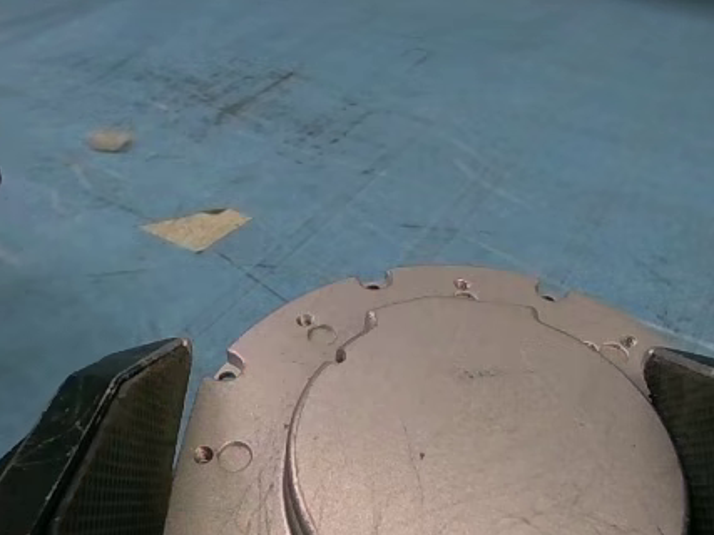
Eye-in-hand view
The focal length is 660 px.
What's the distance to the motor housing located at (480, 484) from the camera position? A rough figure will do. Approx. 83 mm.
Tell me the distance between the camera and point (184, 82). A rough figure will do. Approx. 319 mm.
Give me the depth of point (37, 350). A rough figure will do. Approx. 182 mm.
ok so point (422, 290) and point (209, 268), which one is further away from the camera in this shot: Point (209, 268).
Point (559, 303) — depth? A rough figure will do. Approx. 117 mm.
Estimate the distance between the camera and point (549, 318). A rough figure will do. Approx. 114 mm.
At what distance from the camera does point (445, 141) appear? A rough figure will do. Approx. 264 mm.
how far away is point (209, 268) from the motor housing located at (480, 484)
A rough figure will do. Approx. 142 mm.
